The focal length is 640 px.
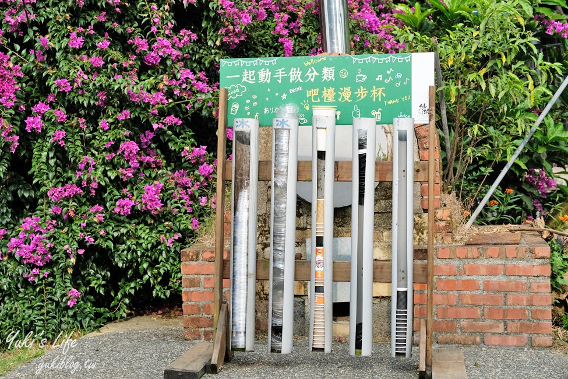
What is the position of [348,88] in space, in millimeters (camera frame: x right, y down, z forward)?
(366, -569, 3630)

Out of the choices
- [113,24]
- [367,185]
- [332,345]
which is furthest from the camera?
[113,24]

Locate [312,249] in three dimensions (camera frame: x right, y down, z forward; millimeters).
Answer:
(149, 314, 3338)

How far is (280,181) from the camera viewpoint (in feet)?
11.1

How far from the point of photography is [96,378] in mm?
3326

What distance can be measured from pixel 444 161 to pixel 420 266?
209 centimetres

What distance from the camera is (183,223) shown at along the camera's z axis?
467 cm

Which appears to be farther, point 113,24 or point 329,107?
point 113,24

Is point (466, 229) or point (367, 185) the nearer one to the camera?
point (367, 185)

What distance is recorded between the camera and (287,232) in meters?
3.36

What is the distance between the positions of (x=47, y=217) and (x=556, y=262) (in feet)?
11.5

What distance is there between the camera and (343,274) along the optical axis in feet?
11.0

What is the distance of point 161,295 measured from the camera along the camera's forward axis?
4.64 metres

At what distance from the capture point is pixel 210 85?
5075mm

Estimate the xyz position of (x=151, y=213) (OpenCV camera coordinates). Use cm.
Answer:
(-95, 17, 462)

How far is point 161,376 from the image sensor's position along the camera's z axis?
3.32 metres

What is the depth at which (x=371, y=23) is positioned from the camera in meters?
5.36

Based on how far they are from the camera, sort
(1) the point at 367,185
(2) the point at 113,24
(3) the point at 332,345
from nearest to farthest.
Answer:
(1) the point at 367,185, (3) the point at 332,345, (2) the point at 113,24

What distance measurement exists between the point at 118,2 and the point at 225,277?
229 centimetres

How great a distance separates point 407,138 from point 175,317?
2.50m

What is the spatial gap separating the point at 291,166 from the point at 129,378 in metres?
1.38

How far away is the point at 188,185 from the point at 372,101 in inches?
68.4
